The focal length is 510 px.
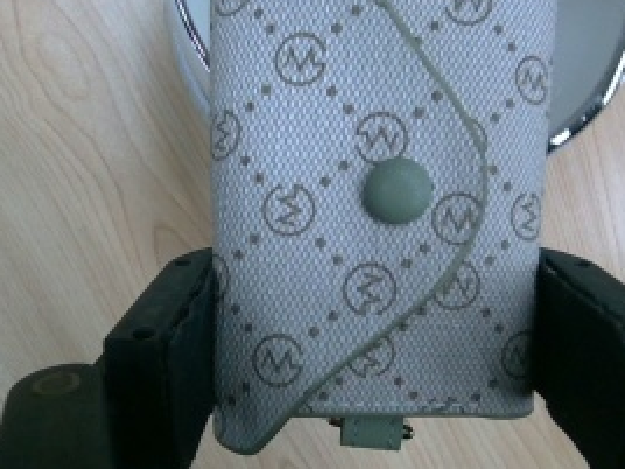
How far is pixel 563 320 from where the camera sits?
3.07 inches

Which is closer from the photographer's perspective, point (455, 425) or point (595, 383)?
point (595, 383)

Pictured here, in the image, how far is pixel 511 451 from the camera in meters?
0.262

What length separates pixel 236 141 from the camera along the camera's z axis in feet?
0.261

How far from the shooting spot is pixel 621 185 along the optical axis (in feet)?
0.886

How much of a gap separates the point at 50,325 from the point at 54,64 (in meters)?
0.096

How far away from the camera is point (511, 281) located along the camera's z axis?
82 mm

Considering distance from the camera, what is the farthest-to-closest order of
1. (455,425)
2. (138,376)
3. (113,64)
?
(455,425)
(113,64)
(138,376)

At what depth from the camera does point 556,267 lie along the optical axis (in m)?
0.082

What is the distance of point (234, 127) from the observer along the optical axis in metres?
0.080

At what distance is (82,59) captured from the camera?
18.9cm

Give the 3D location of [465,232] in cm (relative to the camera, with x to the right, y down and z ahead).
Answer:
(2.4, 0.0, 8.0)

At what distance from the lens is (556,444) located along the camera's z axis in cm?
27.1

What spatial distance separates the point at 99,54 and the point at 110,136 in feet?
0.098

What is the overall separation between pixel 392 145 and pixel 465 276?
0.024 meters

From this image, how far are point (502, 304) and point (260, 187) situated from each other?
44 millimetres

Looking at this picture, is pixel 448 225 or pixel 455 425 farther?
pixel 455 425

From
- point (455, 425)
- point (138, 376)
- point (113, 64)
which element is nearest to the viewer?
point (138, 376)

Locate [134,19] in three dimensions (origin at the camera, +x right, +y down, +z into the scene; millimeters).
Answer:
(-66, -80, 193)

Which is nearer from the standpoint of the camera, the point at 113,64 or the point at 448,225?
the point at 448,225

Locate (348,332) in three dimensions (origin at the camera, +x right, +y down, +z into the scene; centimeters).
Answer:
(0.6, 1.6, 8.2)

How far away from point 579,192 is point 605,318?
0.220 meters
